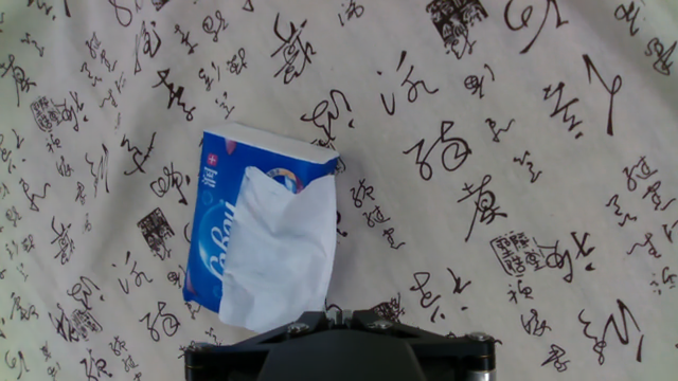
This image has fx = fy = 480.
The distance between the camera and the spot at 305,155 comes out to 13 inches.
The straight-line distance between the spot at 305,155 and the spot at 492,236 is 6 inches.
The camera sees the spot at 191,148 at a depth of 16 inches.
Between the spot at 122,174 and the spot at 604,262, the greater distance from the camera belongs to the spot at 122,174.
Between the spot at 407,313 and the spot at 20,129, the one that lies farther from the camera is the spot at 20,129.
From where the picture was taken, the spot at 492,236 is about 13 inches away.
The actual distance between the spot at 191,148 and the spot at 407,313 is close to 9 inches.
